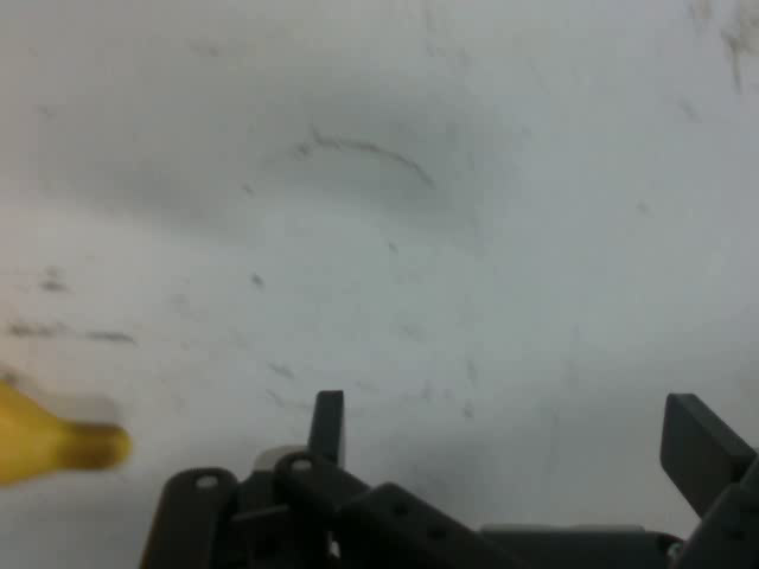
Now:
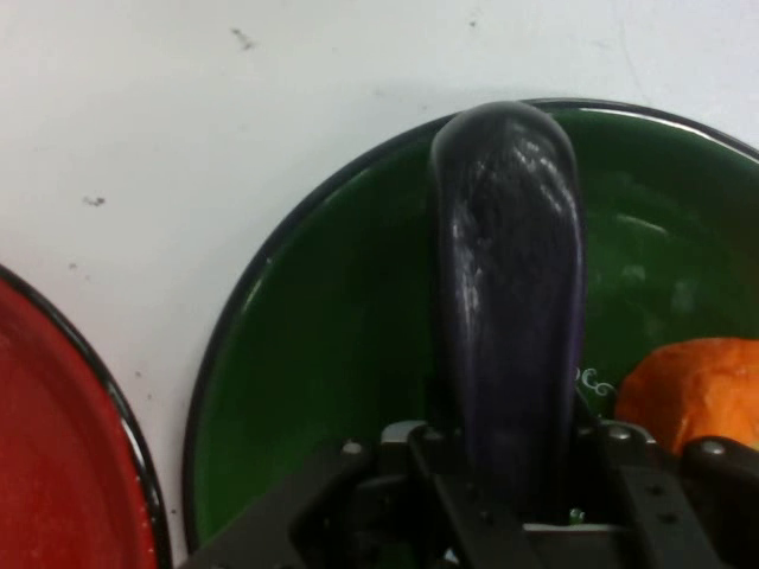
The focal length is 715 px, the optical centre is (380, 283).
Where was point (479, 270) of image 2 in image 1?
out of view
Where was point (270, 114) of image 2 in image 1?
out of view
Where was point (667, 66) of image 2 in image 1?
out of view
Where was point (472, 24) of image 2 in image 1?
out of view
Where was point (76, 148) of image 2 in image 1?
out of view
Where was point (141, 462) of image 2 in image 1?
out of view
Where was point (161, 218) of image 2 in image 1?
out of view
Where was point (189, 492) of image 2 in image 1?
out of view
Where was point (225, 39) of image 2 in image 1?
out of view
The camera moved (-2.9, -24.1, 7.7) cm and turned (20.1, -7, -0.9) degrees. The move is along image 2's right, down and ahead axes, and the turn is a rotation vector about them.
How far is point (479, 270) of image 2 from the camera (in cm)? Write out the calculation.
Match in image 1: out of view, so can't triangulate
Depth by eye ≈ 15.4 cm
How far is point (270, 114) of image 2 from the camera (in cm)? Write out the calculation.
Match in image 1: out of view, so can't triangulate
Depth by eye ≈ 26.3 cm
